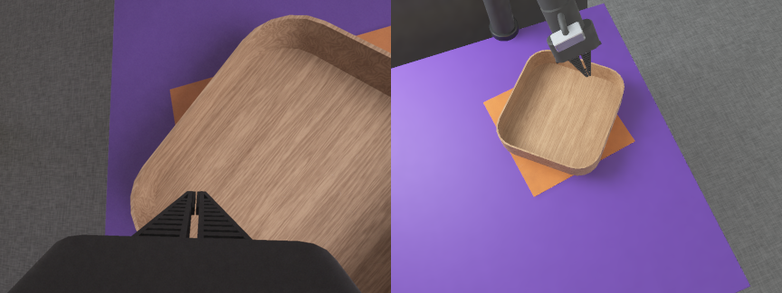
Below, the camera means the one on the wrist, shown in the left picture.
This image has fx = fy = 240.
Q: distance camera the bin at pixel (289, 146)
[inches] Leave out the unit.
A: 12
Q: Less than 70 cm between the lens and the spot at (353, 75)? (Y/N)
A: Y
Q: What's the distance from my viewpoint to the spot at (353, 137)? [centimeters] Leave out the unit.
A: 29
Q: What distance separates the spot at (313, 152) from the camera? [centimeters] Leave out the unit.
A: 30
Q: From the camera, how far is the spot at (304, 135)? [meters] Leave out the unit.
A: 0.30
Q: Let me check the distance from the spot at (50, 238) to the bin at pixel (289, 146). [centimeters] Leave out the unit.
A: 142
